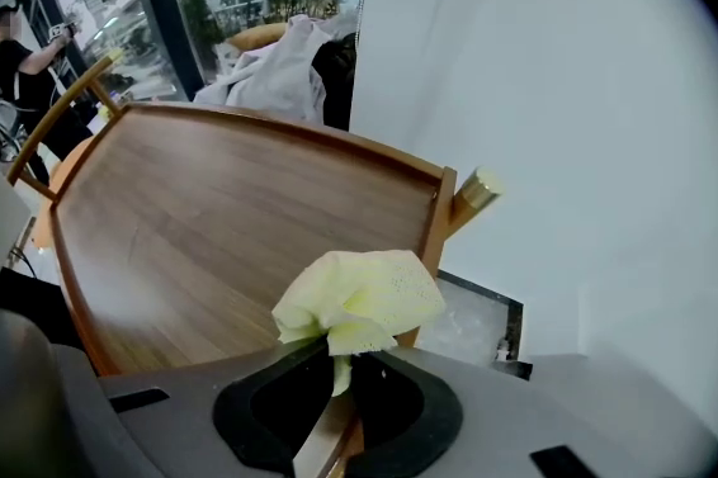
What gripper opening do I need for the cloth at column 368, row 298? Tell me briefly.
I'd say 5.3 cm.
